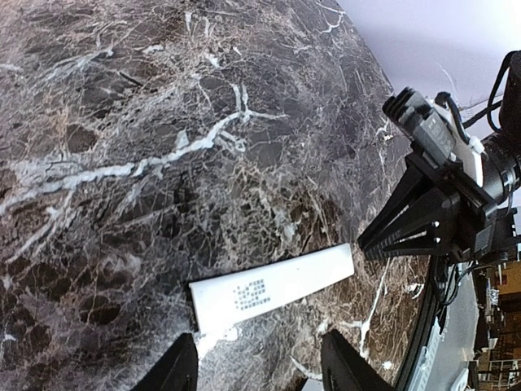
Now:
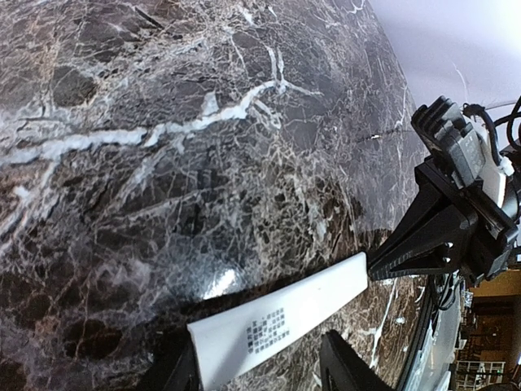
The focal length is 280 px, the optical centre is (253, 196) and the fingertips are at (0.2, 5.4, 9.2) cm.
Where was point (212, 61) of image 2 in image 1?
[182, 105]
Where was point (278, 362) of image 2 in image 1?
[253, 343]
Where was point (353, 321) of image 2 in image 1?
[333, 313]
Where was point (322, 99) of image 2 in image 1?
[288, 120]
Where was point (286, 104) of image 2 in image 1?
[251, 130]
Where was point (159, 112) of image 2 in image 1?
[143, 150]
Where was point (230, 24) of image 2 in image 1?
[197, 70]
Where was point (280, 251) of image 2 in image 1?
[248, 249]
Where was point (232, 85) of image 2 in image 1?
[200, 122]
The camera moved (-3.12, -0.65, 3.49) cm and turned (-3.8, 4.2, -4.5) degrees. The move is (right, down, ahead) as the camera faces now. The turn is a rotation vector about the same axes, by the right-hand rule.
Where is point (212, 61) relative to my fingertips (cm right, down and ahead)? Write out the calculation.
Match in image 1: (182, 105)
Lens distortion: significant, but it mostly cancels in the depth
Corrected for the turn = (182, 105) rotated by (3.8, -4.2, 4.5) degrees = (166, 75)
Parallax in x = 166 - 212 = -46 px
Pixels from centre = 166 - 253 = -87 px
Depth = (focal length · move right - pixels from centre · move ahead) / parallax = (280 · (-3.12) - (-87) · 3.49) / (-46) = (-873.6 - (-303.63)) / (-46) = -569.97 / (-46) = 12.4 cm
Right of the camera ≈ -2.0 cm
Down from the camera ≈ -6.6 cm
From the fingertips = (right, down, depth) - fingertips = (-2.0, -6.6, 12.4) - (0.2, 5.4, 9.2) = (-2.2, -12.0, 3.2) cm
Is that point where the fingertips would close? no
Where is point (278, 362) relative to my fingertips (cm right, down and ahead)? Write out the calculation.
Match in image 1: (253, 343)
Lens distortion: too large to triangulate
Depth ≈ 12.6 cm
Right of the camera ≈ 1.3 cm
Down from the camera ≈ 8.5 cm
From the fingertips = (right, down, depth) - fingertips = (1.3, 8.5, 12.6) - (0.2, 5.4, 9.2) = (1.1, 3.1, 3.4) cm
Is that point where the fingertips would close? no
